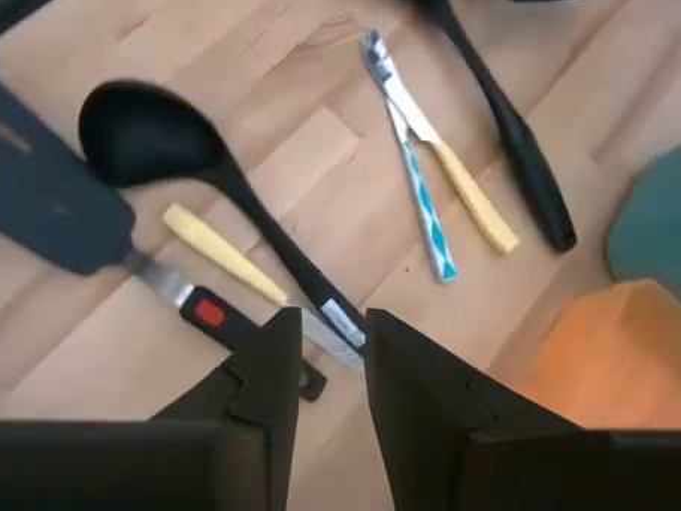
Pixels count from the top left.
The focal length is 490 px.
Question: If I'm the end effector, what's the offset to the utensil at pixel (380,63) from my fingertips? Use millimeters. Use a full sentence.
Answer: Measured from the fingertips in the gripper frame, the utensil at pixel (380,63) lies 62 millimetres right, 57 millimetres up and 349 millimetres forward.

Question: How much must you move, and which ways, to put your fingers on the black plastic ladle at pixel (151,142)? Use millimeters. Use a full sentence.
Answer: From the current fingertip position, the black plastic ladle at pixel (151,142) is reached by moving 110 millimetres left, 5 millimetres up and 244 millimetres forward.

